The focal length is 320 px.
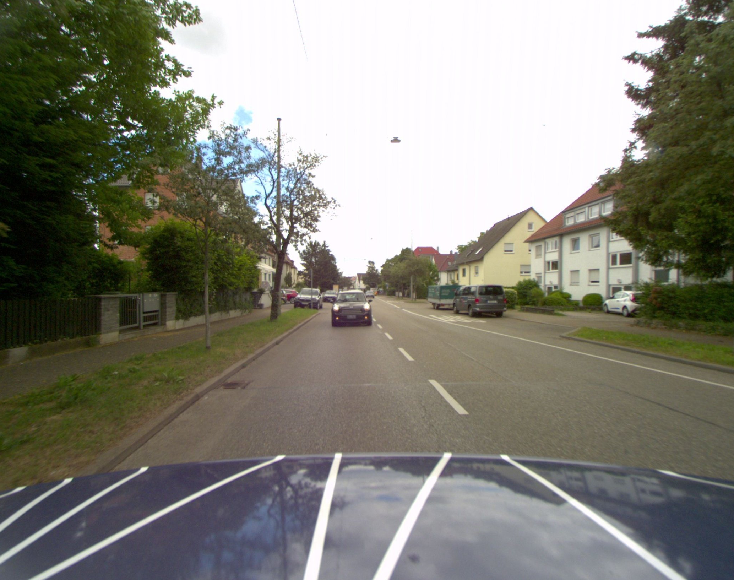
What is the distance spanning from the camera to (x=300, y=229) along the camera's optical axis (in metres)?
13.0

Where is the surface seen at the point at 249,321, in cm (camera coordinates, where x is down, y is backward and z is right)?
(151, -1478, -563)

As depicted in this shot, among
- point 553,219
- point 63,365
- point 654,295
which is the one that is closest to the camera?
point 63,365

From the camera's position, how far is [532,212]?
42222mm

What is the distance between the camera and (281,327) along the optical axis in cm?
1284

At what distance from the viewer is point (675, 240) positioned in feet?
37.4

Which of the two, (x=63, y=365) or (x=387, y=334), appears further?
(x=387, y=334)

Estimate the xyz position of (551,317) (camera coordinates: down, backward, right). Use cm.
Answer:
(153, -1885, 1003)

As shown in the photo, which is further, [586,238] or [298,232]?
[586,238]

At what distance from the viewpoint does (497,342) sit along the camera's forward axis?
10437 mm

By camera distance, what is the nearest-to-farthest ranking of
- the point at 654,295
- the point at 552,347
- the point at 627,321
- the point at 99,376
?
the point at 99,376 → the point at 552,347 → the point at 654,295 → the point at 627,321

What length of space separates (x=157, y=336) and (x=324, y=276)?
60.0 m

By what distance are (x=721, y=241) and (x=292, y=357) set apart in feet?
41.6

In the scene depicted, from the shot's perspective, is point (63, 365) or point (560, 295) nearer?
point (63, 365)

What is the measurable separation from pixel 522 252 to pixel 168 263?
41.2m

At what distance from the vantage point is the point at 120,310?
8.39 metres

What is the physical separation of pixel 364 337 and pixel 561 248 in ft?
86.4

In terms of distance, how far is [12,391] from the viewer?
443cm

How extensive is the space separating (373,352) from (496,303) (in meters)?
13.0

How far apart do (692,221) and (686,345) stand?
3.65 m

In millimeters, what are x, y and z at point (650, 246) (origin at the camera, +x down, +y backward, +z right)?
(-1637, -13322, 10649)

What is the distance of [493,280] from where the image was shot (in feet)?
139

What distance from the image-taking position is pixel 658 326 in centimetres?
1286
